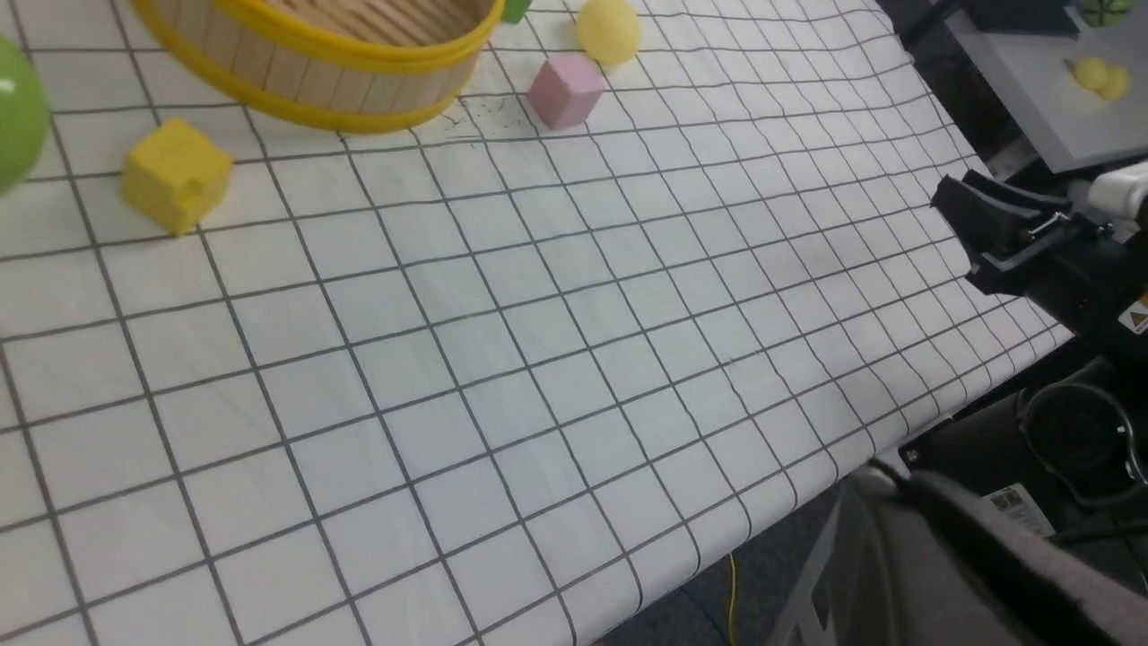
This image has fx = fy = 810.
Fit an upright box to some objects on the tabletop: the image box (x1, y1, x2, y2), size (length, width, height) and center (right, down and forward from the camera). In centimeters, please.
1. yellow cube: [122, 119, 233, 236]; [4.1, 3.8, 3.6]; [-19.9, -6.8, 41.2] cm

